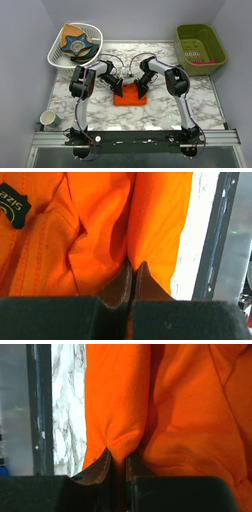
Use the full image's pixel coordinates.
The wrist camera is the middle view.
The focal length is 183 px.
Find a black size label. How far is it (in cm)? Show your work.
Pixel: (12, 206)
Edges: (3, 211), (26, 196)
Apparent size = √((26 − 3)² + (211 − 196)²) = 27 px
Actual size ≈ 1.4 cm
Depth = focal length × actual size ÷ apparent size = 183 × 1.4 ÷ 27 = 9.5 cm
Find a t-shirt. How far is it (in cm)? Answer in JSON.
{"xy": [155, 225], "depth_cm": 13.0}
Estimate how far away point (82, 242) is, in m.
0.122
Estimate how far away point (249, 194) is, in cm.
56.7
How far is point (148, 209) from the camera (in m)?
0.128
